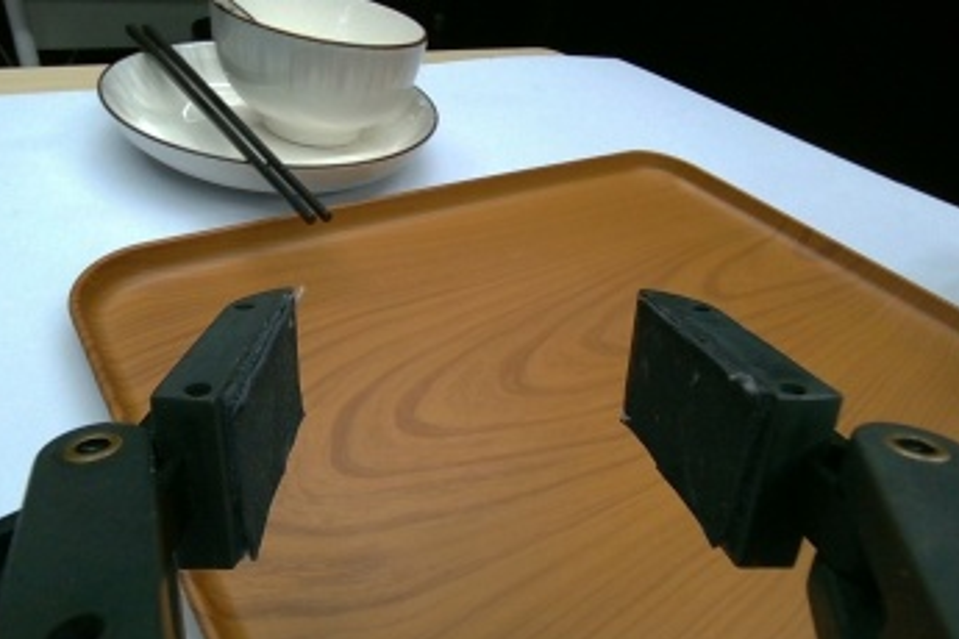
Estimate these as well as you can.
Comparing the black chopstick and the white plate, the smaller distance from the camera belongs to the black chopstick.
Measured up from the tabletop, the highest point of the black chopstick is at 1.8 inches.
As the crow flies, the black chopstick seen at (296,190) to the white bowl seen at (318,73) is 2.8 inches.
